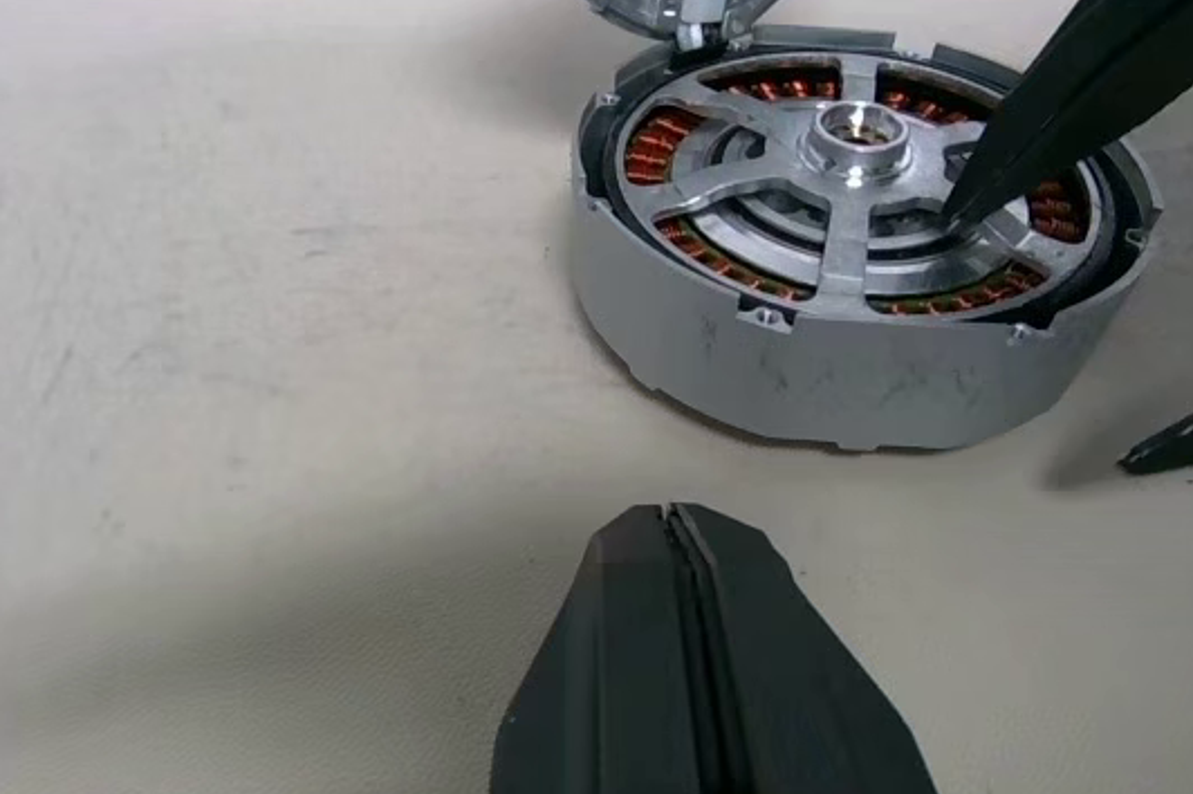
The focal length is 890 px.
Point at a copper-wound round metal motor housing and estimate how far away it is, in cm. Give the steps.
Pixel: (774, 274)
Edges: (584, 115), (1090, 351)
Span in pixels = sqrt((1090 - 584)**2 + (351 - 115)**2) = 558 px
Actual span ~ 8.8 cm
Distance = focal length * actual span / span in pixels = 890 * 8.8 / 558 = 14.0 cm
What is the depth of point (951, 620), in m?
0.118
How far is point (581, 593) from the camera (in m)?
0.089
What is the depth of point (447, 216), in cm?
17.7
